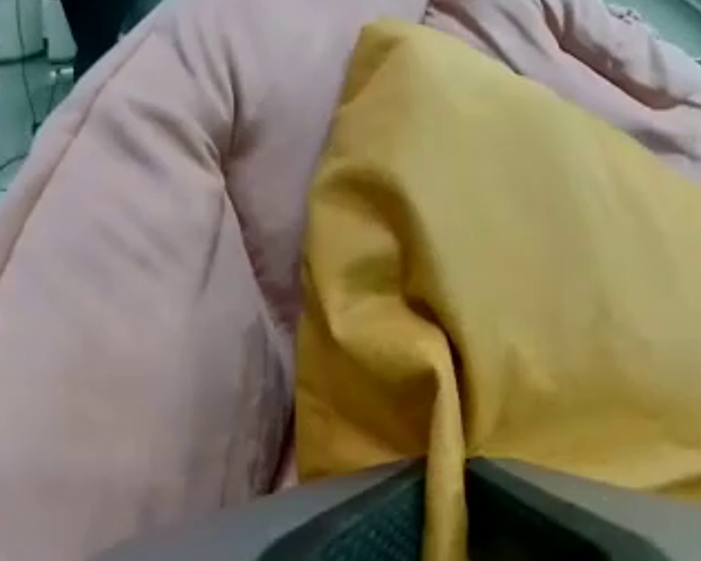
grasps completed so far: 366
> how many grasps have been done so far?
366 grasps have been completed so far.
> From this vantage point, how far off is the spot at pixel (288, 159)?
194 mm
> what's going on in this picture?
a gripper is pinching a fold of yellow fabric, with soft, puffy pinkish fabric around it.
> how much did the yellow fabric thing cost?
can't tell from a photo
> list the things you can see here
a yellow cloth item, puffy pink fabric, gripper fingers, and some cables in the background.
